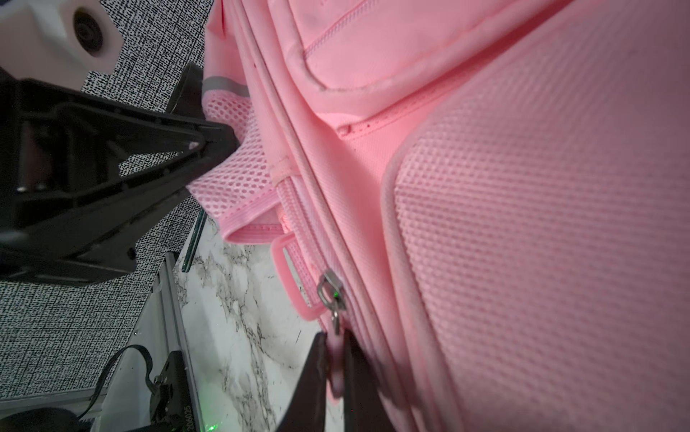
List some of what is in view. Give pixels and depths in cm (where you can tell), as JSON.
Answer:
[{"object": "metal slider", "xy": [331, 290], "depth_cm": 8.5}, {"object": "mesh side pocket", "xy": [239, 175]}]

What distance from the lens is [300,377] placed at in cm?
7.1

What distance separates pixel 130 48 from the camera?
1.166ft

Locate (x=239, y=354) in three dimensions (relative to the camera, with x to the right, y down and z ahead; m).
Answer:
(-0.090, 0.123, 0.223)

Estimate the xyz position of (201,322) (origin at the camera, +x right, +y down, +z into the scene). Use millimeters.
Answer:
(-166, 125, 294)

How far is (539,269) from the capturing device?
0.053 meters

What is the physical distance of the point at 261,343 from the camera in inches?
8.17

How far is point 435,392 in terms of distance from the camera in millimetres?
62

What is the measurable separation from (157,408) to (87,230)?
279 millimetres

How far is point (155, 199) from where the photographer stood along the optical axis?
0.363 feet

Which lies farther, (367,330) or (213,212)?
(213,212)

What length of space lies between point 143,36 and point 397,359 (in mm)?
509

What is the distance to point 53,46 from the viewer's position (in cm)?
11.4

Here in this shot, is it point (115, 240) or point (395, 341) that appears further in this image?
point (115, 240)

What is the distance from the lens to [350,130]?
9.3cm

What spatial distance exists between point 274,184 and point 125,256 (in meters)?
0.095

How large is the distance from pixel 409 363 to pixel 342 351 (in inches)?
0.90

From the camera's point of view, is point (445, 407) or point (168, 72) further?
point (168, 72)
